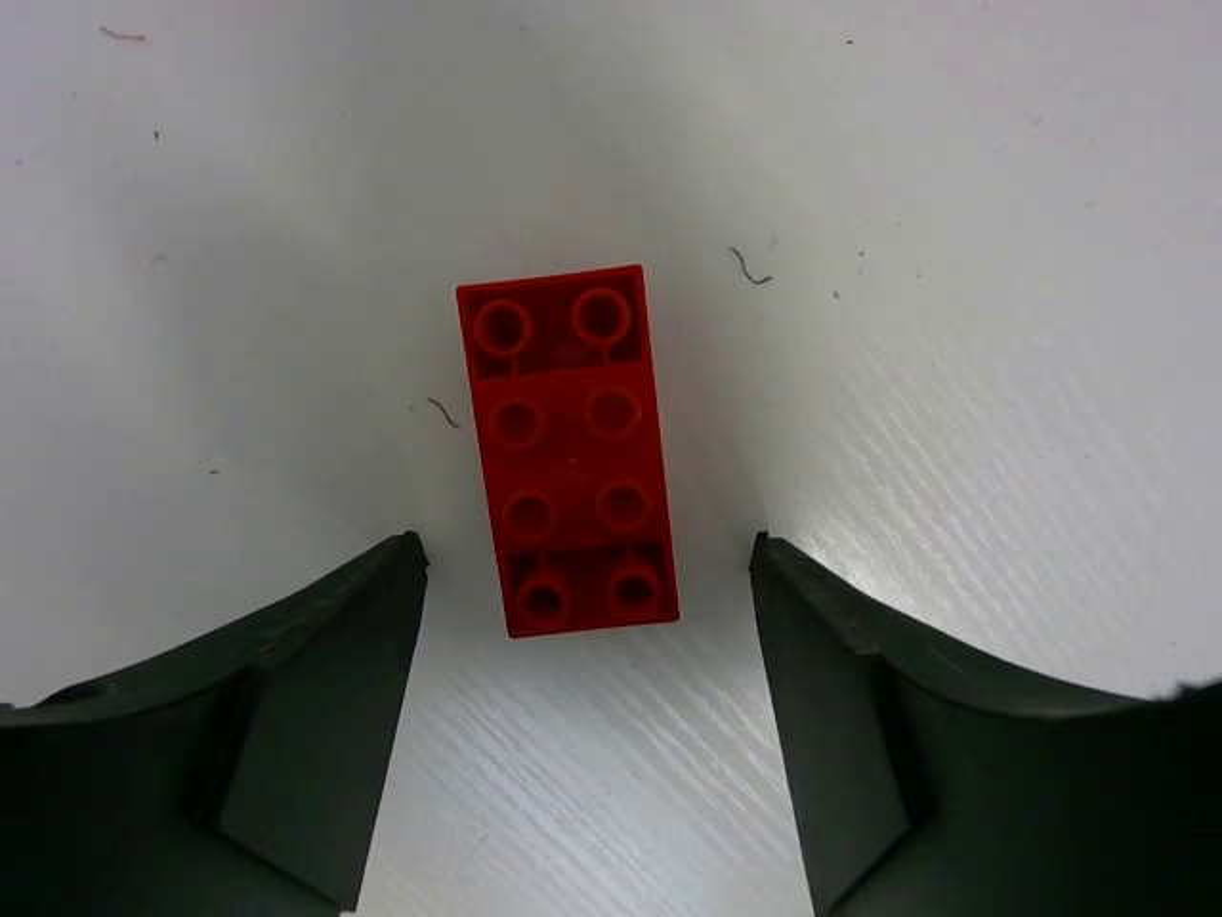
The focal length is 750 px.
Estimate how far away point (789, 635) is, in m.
0.115
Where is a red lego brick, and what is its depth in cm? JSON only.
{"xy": [569, 451], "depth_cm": 13.1}
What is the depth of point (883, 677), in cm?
7.8
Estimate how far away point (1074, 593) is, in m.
0.155
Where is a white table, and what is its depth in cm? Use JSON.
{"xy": [993, 287], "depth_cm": 14.3}
